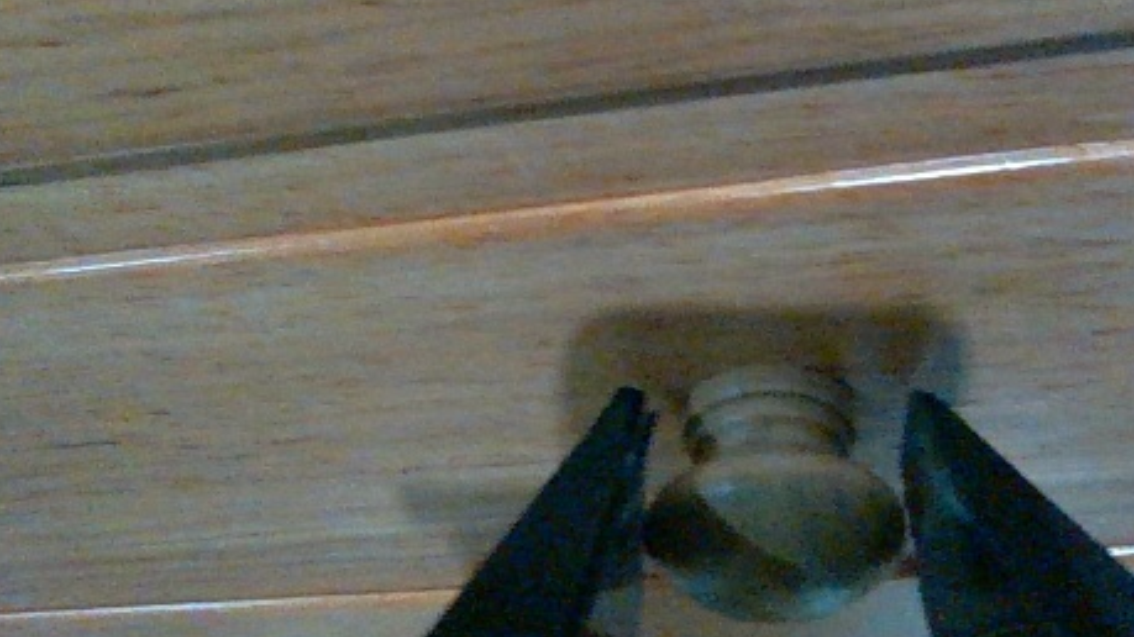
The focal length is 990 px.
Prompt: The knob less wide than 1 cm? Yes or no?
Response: No.

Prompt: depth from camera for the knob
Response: 8.8 cm.

